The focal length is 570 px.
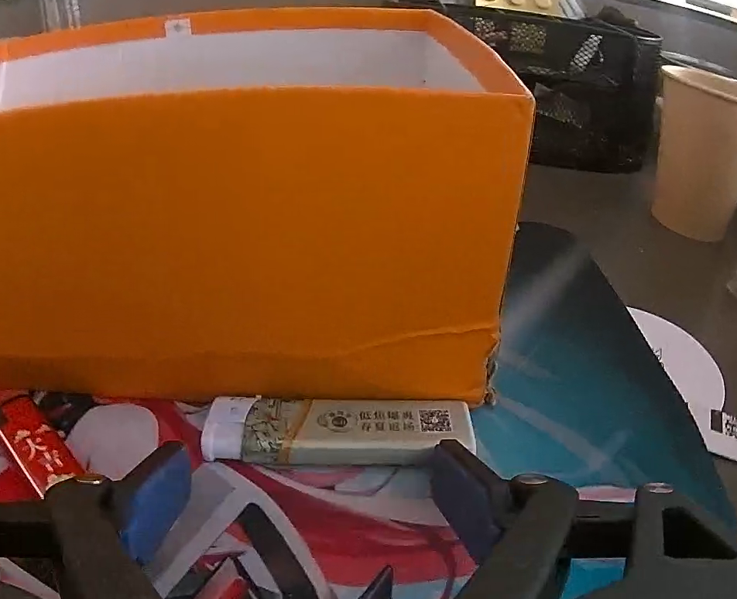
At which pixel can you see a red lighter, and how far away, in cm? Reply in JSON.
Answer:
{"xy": [38, 451], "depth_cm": 14.8}

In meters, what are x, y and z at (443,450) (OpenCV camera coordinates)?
(0.019, 0.036, 0.136)

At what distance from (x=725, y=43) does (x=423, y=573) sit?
0.516 metres

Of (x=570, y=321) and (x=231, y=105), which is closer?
(x=231, y=105)

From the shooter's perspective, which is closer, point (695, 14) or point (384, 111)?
point (384, 111)

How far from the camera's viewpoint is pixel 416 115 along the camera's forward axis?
0.130m

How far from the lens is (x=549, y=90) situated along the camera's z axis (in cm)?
37.2

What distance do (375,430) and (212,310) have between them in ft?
0.193

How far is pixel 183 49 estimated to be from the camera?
0.292 metres

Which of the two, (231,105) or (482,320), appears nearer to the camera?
(231,105)

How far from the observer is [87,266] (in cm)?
14.7

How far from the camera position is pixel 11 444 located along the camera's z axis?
0.149m

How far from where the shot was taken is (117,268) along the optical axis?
148 millimetres

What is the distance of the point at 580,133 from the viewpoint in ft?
1.255

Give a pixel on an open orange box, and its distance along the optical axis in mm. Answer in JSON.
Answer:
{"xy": [173, 234], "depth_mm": 143}

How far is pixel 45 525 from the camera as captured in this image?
0.252 ft

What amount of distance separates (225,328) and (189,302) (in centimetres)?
1.3

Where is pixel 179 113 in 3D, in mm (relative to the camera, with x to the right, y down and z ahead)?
(-44, -44, 126)

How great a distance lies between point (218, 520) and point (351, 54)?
249mm

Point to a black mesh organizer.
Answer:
(584,87)
